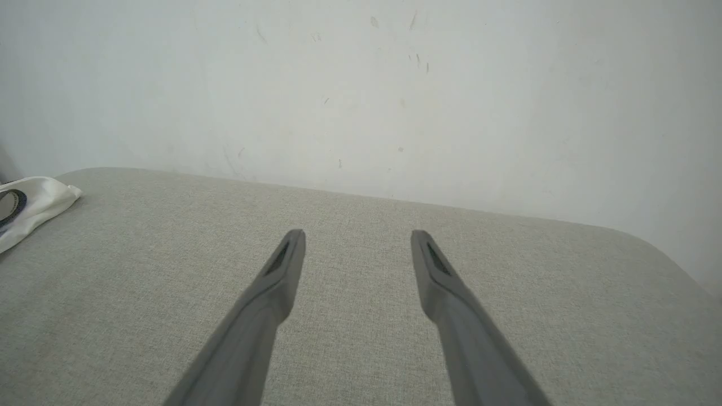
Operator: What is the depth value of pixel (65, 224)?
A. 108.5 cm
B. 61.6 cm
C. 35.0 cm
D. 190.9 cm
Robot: C. 35.0 cm
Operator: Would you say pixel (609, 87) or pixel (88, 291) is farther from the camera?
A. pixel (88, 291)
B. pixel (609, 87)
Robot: B. pixel (609, 87)
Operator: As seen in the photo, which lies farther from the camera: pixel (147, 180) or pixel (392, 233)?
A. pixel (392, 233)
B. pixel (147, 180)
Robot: B. pixel (147, 180)
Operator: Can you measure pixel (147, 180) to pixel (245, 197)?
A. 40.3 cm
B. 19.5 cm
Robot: B. 19.5 cm
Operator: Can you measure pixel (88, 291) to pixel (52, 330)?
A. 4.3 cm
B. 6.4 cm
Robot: A. 4.3 cm
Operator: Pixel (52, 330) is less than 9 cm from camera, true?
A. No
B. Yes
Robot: A. No
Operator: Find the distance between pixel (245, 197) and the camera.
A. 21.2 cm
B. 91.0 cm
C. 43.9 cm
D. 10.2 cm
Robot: C. 43.9 cm
